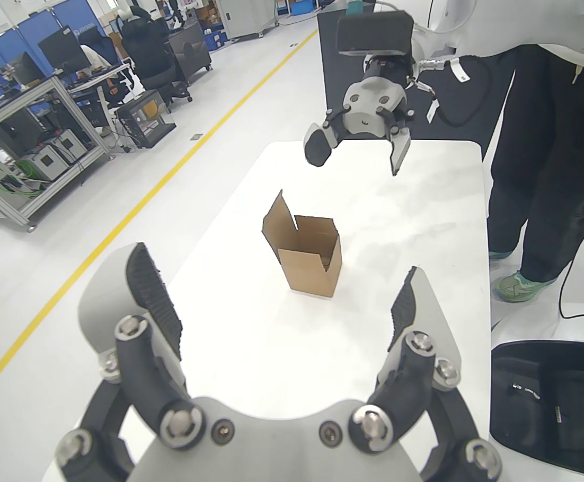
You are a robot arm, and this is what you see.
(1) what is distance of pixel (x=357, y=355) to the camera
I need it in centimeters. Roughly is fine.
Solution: 38 cm, roughly.
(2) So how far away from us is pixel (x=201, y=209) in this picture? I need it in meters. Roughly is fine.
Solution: 1.79 m or so.
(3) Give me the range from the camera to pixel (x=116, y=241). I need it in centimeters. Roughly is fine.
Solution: Approximately 176 cm.
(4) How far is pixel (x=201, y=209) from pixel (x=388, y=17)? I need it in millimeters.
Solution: Somewhere around 1727 mm.
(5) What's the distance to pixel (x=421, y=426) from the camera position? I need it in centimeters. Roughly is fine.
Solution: Approximately 31 cm.
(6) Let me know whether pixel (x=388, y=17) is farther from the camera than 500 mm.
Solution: No.
